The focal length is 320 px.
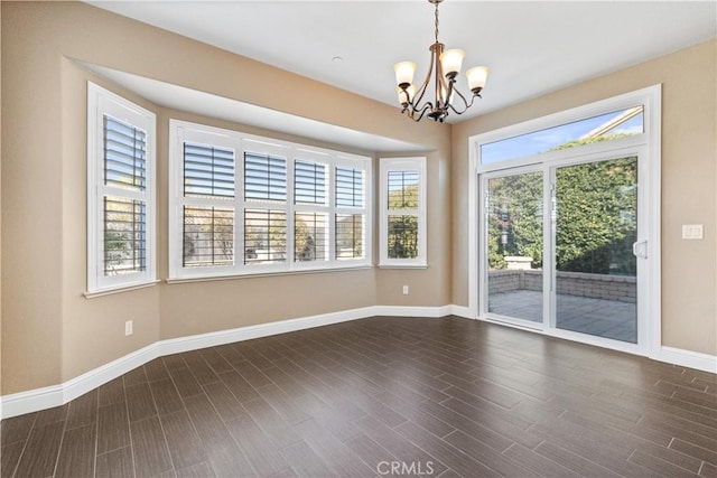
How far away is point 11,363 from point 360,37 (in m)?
3.63

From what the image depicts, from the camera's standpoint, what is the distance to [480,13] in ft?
8.27

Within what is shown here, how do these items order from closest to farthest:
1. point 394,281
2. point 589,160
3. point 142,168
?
point 142,168
point 589,160
point 394,281

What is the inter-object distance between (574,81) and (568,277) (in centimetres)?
225

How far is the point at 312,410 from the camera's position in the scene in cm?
226

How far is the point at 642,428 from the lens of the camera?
204cm

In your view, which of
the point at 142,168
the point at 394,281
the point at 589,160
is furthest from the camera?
the point at 394,281

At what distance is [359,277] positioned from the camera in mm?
4762

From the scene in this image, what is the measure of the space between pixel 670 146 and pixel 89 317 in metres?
5.41

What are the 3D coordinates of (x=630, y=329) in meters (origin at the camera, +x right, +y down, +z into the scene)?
(2.87, 0.96, 3.39)

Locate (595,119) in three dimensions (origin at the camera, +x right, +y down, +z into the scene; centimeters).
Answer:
(267, -135, 362)

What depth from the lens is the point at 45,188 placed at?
7.51 ft

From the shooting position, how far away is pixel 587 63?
10.6ft

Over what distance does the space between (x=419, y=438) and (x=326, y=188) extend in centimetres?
327

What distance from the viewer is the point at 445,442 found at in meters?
1.91

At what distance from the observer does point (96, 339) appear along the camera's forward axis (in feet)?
8.70

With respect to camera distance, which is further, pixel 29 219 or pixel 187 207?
pixel 187 207

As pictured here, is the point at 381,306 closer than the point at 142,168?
No

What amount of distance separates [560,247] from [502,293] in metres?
1.02

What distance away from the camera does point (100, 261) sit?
2670 millimetres

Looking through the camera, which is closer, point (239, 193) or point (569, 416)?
point (569, 416)

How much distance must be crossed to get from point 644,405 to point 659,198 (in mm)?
2010

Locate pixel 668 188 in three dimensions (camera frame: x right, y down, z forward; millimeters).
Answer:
(2999, -488, 3111)
